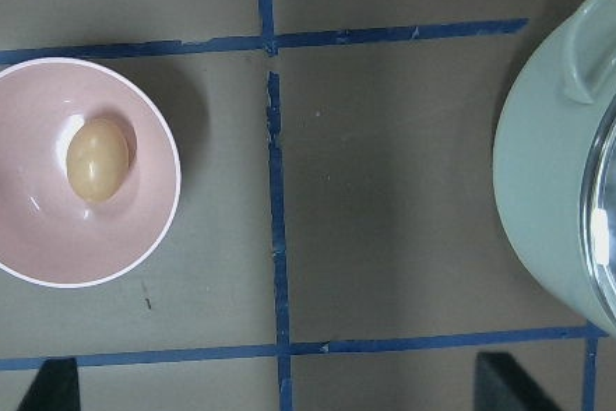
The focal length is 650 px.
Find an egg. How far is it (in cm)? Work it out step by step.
Pixel: (95, 160)
Endpoints: (80, 196), (119, 118)
Span in the image = sqrt((119 - 80)**2 + (196 - 118)**2) = 87 px
Real span ~ 6.1 cm
Depth = focal length * real span / span in the image = 650 * 6.1 / 87 = 45.6 cm
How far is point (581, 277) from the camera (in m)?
0.360
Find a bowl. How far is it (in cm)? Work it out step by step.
Pixel: (7, 207)
Endpoints: (62, 59), (62, 287)
Span in the image = 287 - 59 = 228 px
Real span ~ 14.6 cm
Depth = focal length * real span / span in the image = 650 * 14.6 / 228 = 41.6 cm
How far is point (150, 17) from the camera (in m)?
0.458
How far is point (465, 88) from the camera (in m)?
0.465
